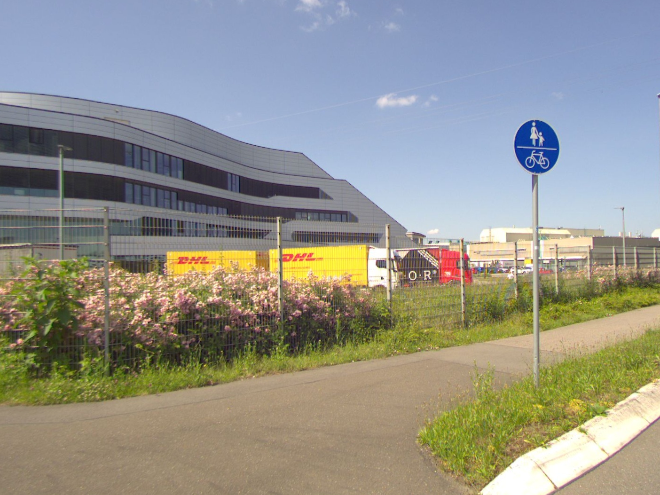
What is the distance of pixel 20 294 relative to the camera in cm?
559

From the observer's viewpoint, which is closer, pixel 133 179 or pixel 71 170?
pixel 71 170

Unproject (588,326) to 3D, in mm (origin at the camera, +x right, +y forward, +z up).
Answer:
(6024, 10510, -1768)

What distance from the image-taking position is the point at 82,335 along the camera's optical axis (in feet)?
19.4

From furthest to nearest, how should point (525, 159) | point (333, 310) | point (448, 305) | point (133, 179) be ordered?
point (133, 179)
point (448, 305)
point (333, 310)
point (525, 159)

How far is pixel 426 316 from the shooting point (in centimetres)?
1000

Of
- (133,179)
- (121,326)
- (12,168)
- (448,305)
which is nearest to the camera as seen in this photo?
(121,326)

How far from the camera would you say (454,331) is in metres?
8.94

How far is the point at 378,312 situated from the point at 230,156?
72765mm

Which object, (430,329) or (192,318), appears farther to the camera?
(430,329)

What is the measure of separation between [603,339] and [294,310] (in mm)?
5936

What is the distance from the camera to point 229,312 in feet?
22.6

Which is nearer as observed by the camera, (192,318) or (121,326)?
(121,326)

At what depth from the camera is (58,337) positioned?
5761 mm

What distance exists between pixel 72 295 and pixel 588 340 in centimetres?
854

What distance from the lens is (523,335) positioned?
940 centimetres

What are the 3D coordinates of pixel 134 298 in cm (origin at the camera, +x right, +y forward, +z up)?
(-272, 667, -69)

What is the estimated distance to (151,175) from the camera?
58210 millimetres

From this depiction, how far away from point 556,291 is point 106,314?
12.5 meters

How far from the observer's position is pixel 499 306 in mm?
11599

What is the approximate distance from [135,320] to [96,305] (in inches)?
22.8

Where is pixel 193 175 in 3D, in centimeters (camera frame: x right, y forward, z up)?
(-1876, 6600, 957)

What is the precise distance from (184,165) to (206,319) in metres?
61.3
